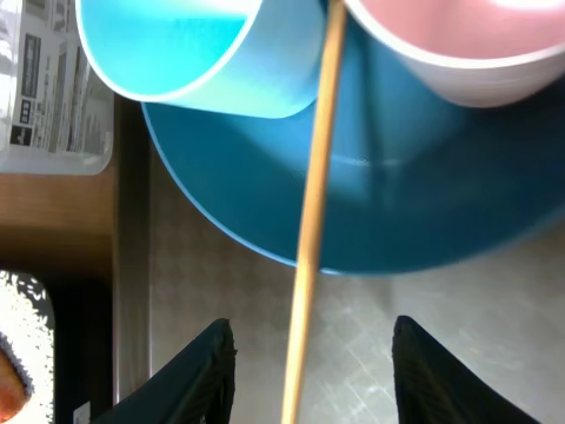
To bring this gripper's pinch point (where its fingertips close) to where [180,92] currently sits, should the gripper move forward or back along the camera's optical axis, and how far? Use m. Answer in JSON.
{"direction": "forward", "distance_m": 0.020}

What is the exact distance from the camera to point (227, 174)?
174 millimetres

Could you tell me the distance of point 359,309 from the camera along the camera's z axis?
17.9cm

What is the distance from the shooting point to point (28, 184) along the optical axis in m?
0.300

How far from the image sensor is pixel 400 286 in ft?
0.556

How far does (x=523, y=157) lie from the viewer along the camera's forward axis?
12.7 centimetres

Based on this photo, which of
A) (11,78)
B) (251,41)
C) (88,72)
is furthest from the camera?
(88,72)

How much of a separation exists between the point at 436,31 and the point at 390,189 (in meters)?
0.068

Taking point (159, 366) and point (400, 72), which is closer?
point (400, 72)

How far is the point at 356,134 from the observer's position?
0.175 metres

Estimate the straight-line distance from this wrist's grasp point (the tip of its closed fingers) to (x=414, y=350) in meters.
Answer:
0.030

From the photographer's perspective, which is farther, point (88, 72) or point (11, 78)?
point (88, 72)

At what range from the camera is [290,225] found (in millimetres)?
158

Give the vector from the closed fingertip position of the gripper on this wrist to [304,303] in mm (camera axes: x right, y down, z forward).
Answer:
(2, -4, 32)

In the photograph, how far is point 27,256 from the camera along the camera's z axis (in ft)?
0.988

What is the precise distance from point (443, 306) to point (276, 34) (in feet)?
0.417

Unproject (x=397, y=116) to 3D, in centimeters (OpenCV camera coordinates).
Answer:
(5.1, -4.2, 16.6)

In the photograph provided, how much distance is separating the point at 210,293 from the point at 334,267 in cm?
11.1

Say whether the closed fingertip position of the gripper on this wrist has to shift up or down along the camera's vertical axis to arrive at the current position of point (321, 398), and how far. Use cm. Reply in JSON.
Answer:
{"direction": "down", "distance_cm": 5.8}

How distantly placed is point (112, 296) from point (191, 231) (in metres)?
0.064

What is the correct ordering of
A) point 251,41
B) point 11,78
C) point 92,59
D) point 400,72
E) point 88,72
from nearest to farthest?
1. point 251,41
2. point 92,59
3. point 400,72
4. point 11,78
5. point 88,72

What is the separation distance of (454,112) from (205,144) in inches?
4.37

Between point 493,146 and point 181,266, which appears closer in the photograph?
point 493,146

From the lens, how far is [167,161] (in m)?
0.167

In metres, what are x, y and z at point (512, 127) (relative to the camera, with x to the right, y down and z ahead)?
(0.086, -0.031, 0.136)

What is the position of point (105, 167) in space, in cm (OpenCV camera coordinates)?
(-11.7, -2.9, 25.9)
